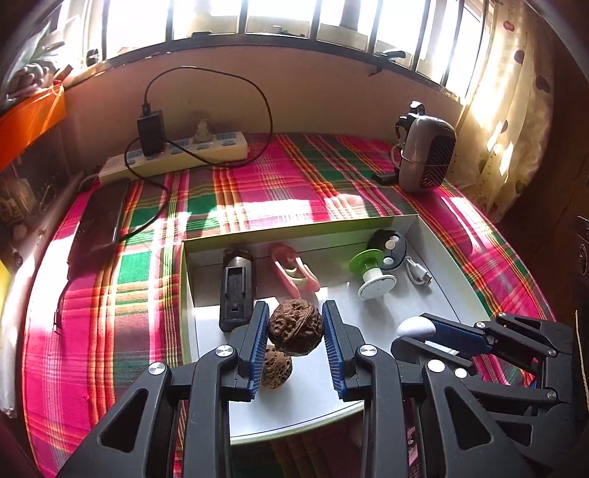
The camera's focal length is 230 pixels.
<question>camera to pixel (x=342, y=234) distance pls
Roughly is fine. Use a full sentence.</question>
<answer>Relative to the camera, pixel (x=342, y=234) sits at a depth of 214 mm.</answer>
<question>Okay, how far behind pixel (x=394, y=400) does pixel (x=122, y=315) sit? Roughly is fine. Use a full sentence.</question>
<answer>Measured from the camera, pixel (x=122, y=315) sits behind pixel (x=394, y=400) by 96 mm.</answer>
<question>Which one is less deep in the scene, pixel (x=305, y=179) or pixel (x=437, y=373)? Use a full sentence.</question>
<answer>Of pixel (x=305, y=179) and pixel (x=437, y=373), nearest the camera position is pixel (x=437, y=373).</answer>
